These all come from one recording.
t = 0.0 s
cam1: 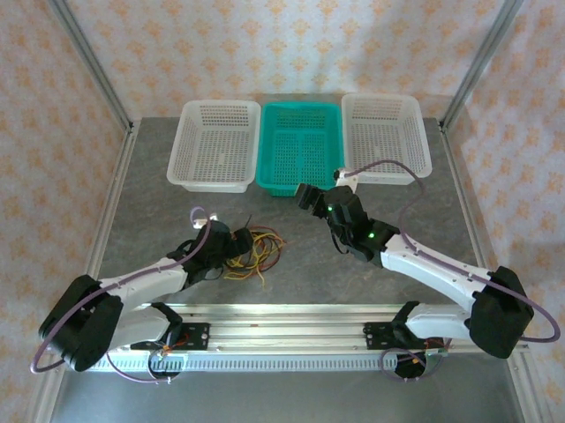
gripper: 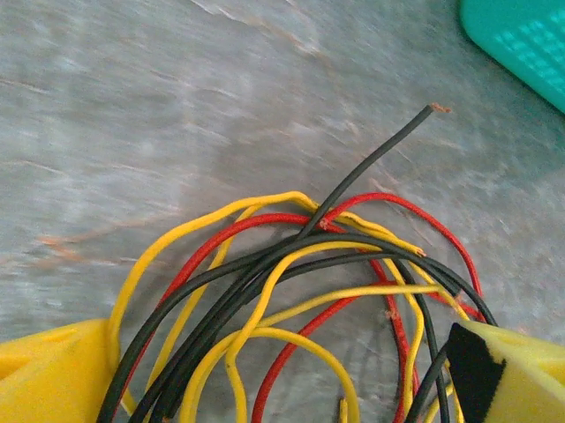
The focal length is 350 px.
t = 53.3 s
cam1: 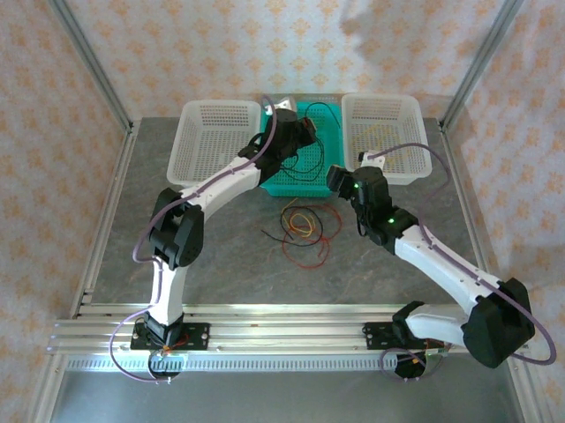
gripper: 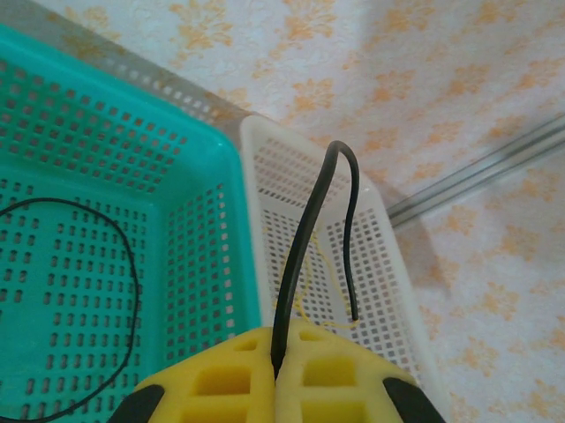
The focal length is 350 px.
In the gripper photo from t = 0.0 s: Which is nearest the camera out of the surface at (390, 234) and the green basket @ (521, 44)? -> The surface at (390, 234).
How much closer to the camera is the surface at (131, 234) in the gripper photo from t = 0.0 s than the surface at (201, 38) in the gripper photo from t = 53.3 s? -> 20 centimeters.
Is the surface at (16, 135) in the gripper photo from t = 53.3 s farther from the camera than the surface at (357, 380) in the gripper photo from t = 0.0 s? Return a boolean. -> True
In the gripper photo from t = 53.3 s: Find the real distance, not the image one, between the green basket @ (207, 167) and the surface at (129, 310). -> Approx. 15 centimeters.
